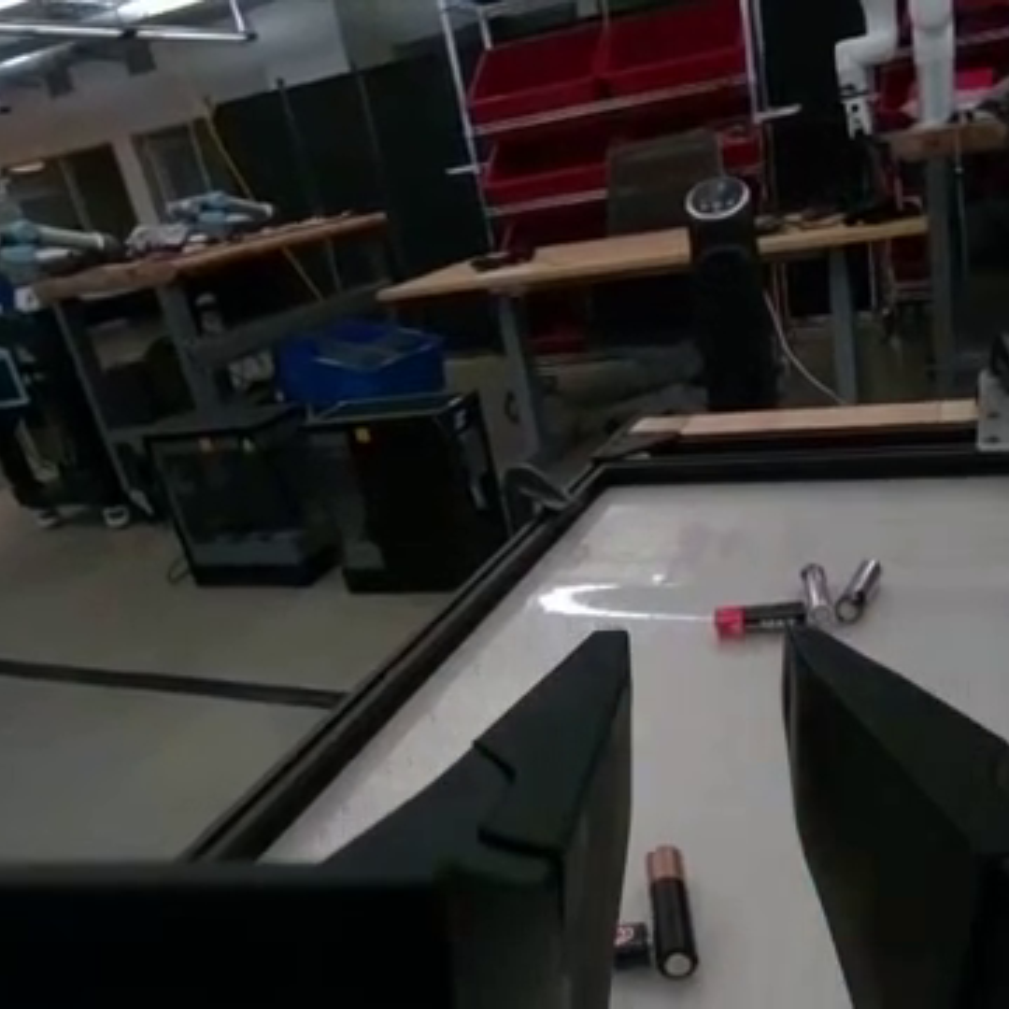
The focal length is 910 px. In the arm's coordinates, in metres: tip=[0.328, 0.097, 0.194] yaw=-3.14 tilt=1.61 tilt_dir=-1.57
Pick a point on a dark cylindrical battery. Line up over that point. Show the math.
Dark cylindrical battery: at (671, 909)
Going straight down, the gripper lands: below the image
Error right in the image ≈ -0.018 m
Error up in the image ≈ 0.152 m
Image right, in the arm's axes = (cos(yaw), sin(yaw)) = (cos(-3.14), sin(-3.14)) = (-1.000, -0.002)
Image up, in the arm's axes = (-sin(yaw), cos(yaw)) = (0.002, -1.000)
Move = error right × image right + error up × image up = -0.018 × (-1.000, -0.002) + 0.152 × (0.002, -1.000) = (0.018, -0.152) m
Target = tip + move = (0.328, 0.097) + (0.018, -0.152) = (0.346, -0.055) m
Length of the move = √(0.018² + (-0.152)²) = 0.153 m
Lined up before moving (within 0.02 m)? 0.153 ≥ 0.02, so no
